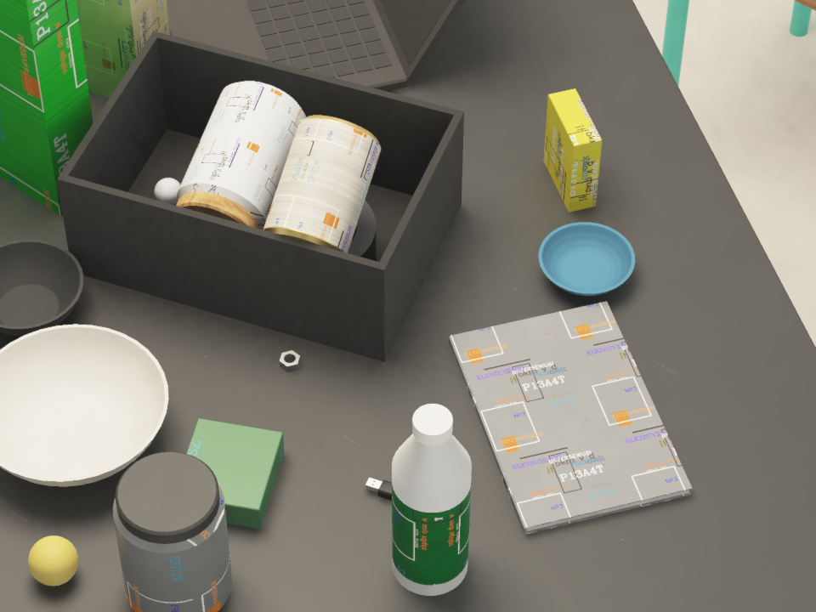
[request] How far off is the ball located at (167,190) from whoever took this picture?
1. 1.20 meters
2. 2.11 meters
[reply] 2.
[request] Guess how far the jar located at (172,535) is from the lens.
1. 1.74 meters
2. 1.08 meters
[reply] 1.
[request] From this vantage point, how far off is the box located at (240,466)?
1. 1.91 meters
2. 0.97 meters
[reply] 1.
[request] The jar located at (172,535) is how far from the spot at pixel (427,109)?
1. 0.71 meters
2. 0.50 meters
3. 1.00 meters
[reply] 2.
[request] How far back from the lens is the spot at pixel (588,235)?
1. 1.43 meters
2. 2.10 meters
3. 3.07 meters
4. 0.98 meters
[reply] 2.
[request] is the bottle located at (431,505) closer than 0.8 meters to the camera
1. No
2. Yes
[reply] 1.
